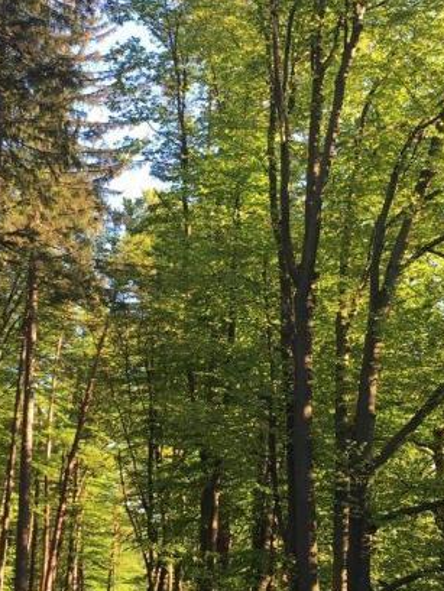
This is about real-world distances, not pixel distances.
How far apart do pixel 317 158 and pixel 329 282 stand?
9.37ft

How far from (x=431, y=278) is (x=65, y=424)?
1856 cm

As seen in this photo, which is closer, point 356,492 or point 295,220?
point 356,492

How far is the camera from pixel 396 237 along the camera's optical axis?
13.1 metres

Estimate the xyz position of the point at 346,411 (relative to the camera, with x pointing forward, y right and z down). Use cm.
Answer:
(1470, 200, 186)

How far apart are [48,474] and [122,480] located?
2.94 m

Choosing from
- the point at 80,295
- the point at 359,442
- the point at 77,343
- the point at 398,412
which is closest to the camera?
the point at 359,442

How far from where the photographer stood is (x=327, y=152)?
1214cm

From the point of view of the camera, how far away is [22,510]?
22.3 metres

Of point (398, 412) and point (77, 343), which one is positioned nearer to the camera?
point (398, 412)

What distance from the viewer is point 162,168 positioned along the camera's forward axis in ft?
63.8

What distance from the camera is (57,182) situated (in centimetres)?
2000

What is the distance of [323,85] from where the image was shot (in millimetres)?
13392

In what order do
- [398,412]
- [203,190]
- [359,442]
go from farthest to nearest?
[203,190], [398,412], [359,442]

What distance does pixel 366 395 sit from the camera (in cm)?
1230

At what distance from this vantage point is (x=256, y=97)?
50.8ft

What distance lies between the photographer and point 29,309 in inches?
920

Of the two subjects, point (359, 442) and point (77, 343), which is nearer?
point (359, 442)

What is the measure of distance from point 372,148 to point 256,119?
3429mm

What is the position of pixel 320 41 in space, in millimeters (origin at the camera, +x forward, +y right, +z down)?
(12563, 1363, -3548)

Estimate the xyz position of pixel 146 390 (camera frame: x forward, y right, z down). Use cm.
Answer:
(2225, -187, 235)

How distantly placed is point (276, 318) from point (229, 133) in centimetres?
387

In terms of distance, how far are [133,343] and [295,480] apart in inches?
457
